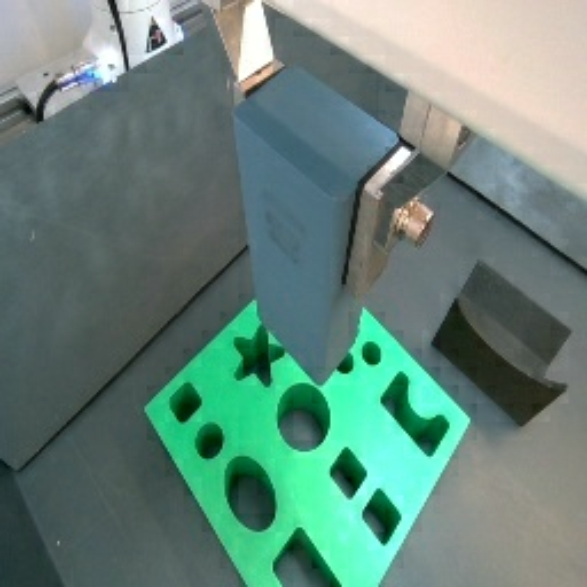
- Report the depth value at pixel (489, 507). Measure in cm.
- Estimated at 36.4 cm.
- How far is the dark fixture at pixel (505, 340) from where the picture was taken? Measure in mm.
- Approximately 383 mm.
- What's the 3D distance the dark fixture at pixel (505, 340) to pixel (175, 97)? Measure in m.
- Around 0.402 m, point to point.
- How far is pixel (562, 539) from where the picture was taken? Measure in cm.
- 35.4 cm.
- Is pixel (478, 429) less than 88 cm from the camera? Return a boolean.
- true
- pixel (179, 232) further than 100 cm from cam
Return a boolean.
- false
